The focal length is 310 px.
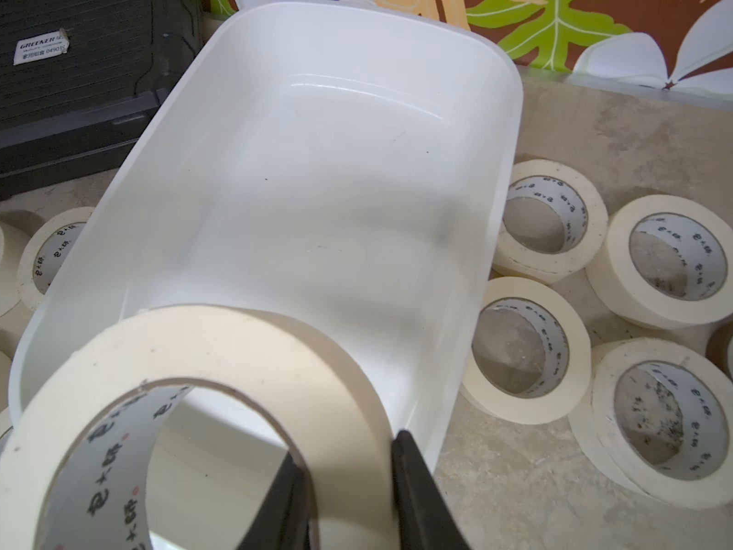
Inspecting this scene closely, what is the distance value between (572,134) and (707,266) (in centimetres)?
18.3

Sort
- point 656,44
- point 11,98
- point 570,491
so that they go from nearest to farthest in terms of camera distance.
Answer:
1. point 570,491
2. point 11,98
3. point 656,44

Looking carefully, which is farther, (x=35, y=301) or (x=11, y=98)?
(x=11, y=98)

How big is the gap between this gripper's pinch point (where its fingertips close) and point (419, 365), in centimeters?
20.3

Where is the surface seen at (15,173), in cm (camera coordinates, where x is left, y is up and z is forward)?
(41.0, 11.0, 33.7)

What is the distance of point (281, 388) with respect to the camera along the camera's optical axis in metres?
0.08

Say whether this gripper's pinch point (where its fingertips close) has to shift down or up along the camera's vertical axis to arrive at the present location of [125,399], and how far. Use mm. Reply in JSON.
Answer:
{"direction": "up", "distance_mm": 18}

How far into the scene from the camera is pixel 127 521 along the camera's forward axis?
4.16 inches

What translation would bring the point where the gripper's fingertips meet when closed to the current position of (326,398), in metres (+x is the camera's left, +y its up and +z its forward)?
(0.006, 0.022, -0.020)

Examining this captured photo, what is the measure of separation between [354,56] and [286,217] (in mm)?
196

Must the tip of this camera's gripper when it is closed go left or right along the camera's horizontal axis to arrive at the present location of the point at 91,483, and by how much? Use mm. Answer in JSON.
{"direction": "left", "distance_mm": 80}

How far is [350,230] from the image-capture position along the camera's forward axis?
34.5 cm

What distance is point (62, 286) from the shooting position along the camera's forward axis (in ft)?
0.80

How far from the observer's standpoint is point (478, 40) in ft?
1.01

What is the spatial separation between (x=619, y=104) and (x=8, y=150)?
2.319ft

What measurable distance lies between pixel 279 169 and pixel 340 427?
351 millimetres

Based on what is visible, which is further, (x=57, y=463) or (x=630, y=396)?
(x=630, y=396)

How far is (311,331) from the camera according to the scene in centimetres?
9.1

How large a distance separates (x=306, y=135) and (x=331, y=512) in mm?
390

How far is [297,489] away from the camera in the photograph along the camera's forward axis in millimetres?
68

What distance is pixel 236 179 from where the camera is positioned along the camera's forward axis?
0.37 m

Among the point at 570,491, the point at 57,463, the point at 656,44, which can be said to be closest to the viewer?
the point at 57,463

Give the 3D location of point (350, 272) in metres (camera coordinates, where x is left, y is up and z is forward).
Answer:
(0.018, 0.003, 0.331)

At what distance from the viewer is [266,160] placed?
1.238 feet

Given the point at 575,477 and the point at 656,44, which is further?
the point at 656,44

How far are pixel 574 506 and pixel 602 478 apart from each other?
0.03 metres

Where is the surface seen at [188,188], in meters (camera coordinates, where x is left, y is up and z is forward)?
(0.201, 0.091, 0.336)
